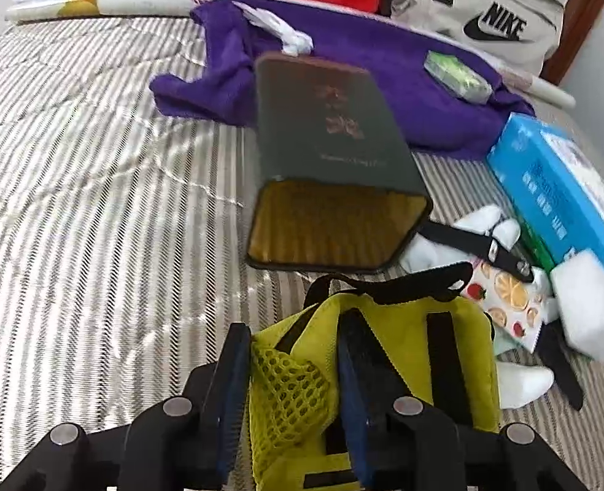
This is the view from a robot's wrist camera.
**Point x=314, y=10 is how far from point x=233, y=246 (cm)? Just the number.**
32.4

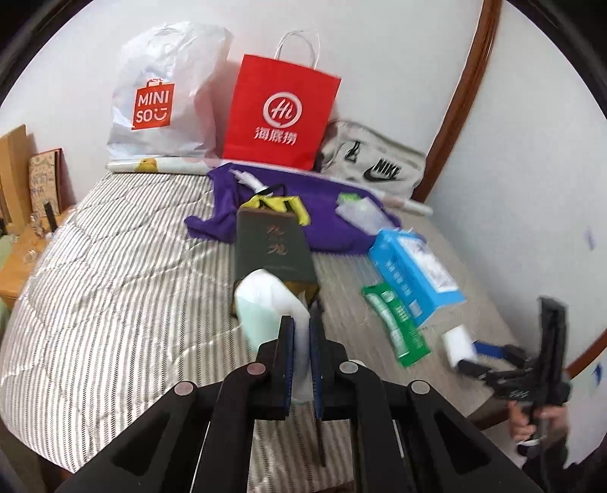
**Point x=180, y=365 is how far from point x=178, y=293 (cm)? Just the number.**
8.2

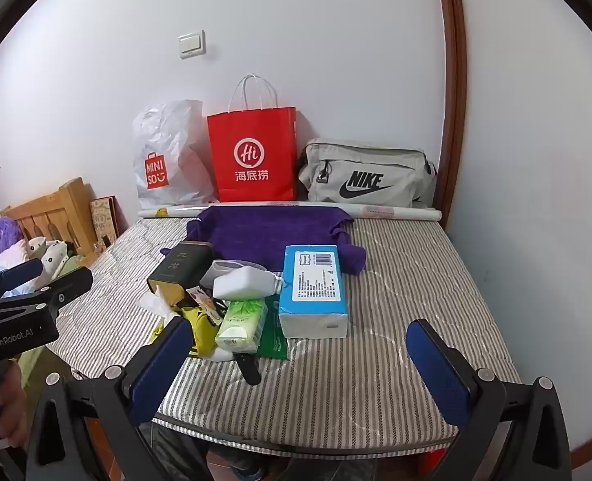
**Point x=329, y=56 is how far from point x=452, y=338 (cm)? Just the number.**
74.6

